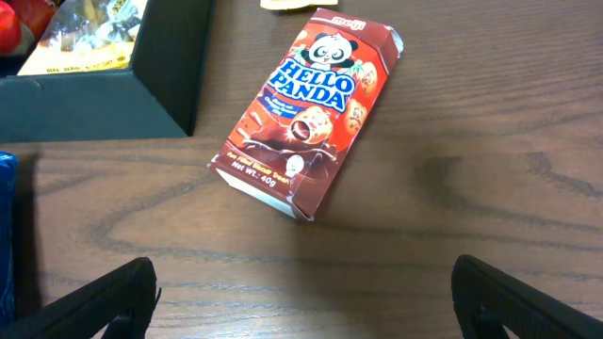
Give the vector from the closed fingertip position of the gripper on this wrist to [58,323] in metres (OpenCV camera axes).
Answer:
(-0.049, -0.003, -0.033)

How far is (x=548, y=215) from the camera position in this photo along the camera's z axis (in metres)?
0.194

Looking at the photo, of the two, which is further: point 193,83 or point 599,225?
point 193,83

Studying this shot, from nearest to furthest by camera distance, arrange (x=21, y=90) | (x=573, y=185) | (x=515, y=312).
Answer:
(x=515, y=312), (x=21, y=90), (x=573, y=185)

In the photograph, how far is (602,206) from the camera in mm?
194

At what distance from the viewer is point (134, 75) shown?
0.547 ft

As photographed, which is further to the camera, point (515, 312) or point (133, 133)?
point (133, 133)

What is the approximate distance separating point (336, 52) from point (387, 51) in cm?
3.6

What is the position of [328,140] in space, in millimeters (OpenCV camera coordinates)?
(17, -16, 180)

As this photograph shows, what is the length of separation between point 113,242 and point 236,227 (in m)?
0.087

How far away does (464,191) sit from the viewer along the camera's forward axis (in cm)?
20.4

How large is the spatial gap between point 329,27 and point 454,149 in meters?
0.123

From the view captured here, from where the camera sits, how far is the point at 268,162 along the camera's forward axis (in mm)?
178

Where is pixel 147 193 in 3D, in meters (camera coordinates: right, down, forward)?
(-0.110, 0.018, 0.222)

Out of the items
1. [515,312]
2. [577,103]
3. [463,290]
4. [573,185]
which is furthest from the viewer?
[577,103]

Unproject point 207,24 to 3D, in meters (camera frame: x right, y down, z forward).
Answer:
(-0.084, -0.133, 0.281)

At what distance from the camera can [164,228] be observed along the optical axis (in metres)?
0.211

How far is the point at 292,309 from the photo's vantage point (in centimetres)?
18.6

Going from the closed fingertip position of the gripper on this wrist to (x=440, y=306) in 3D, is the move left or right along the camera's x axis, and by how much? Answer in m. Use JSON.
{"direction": "right", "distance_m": 0.084}

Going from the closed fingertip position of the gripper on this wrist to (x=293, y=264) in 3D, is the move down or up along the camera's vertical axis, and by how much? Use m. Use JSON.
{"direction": "down", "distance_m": 0.027}

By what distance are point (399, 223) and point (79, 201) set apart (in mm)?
229

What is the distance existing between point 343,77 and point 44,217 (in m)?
0.235

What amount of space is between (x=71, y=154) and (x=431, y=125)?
0.916 feet

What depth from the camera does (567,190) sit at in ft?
0.654

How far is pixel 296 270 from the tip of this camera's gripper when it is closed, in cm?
10.4

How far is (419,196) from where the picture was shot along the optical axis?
0.675 feet

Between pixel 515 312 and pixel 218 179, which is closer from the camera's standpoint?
pixel 515 312
